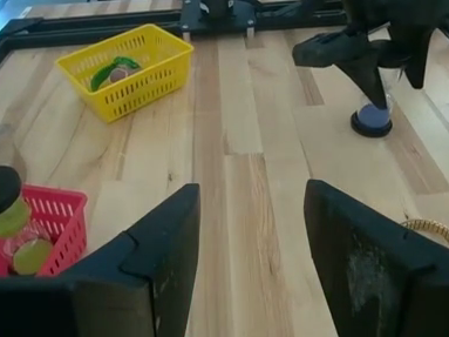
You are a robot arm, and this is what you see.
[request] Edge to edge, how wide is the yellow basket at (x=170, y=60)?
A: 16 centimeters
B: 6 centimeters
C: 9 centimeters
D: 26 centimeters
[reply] A
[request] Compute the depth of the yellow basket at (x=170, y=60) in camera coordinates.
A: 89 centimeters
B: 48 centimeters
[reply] B
